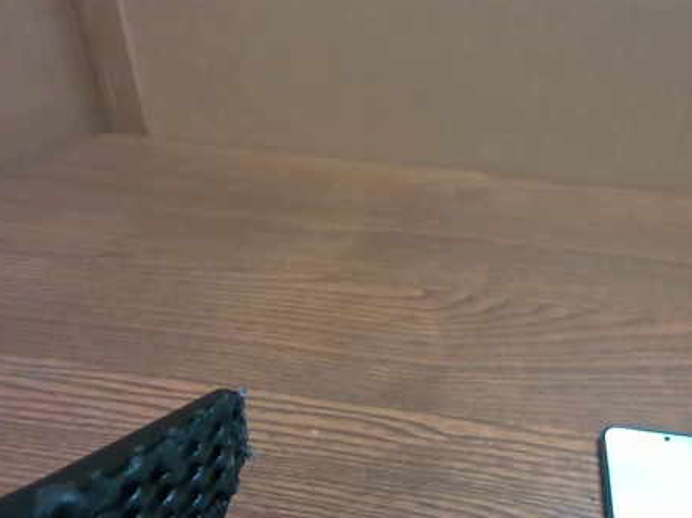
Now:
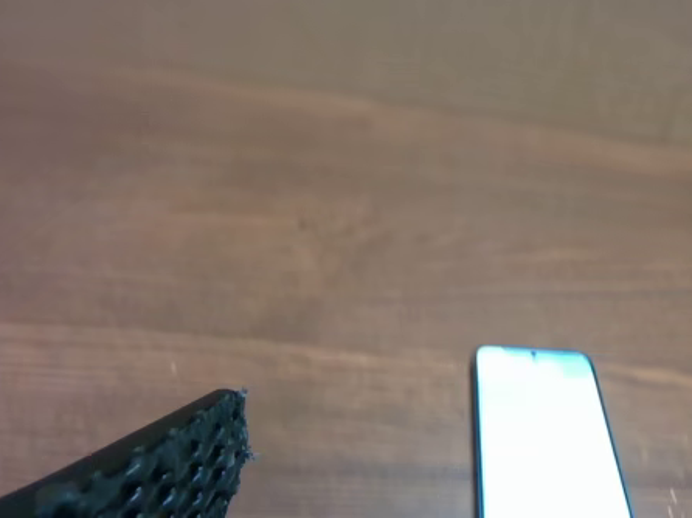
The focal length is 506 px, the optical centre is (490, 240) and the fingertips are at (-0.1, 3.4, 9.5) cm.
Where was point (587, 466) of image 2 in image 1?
out of view
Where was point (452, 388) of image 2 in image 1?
[579, 467]
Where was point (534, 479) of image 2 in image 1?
out of view
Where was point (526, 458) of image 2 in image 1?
out of view
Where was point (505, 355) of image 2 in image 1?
[634, 436]
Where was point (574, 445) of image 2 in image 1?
out of view
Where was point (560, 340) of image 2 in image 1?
out of view
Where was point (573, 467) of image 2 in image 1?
out of view
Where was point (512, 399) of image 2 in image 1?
[646, 485]
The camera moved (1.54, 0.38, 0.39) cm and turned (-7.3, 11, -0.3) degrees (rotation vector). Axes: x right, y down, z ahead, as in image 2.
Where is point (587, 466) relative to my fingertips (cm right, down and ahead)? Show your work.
Match in image 1: out of view, so can't triangulate
Depth ≈ 25.6 cm
Right of the camera = (x − centre x) × depth ÷ focal length = (587 − 490) × 25.6 ÷ 506 = 4.9 cm
Down from the camera = (y − centre y) × depth ÷ focal length = (466 − 240) × 25.6 ÷ 506 = 11.4 cm
Offset = (right, down, depth) − fingertips = (4.9, 11.4, 25.6) − (-0.1, 3.4, 9.5) = (5.0, 8.0, 16.1) cm
Between the fingers? no
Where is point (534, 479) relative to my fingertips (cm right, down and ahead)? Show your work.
Match in image 1: out of view, so can't triangulate
Depth ≈ 24.6 cm
Right of the camera = (x − centre x) × depth ÷ focal length = (534 − 490) × 24.6 ÷ 506 = 2.1 cm
Down from the camera = (y − centre y) × depth ÷ focal length = (479 − 240) × 24.6 ÷ 506 = 11.6 cm
Offset = (right, down, depth) − fingertips = (2.1, 11.6, 24.6) − (-0.1, 3.4, 9.5) = (2.2, 8.2, 15.1) cm
Between the fingers? no
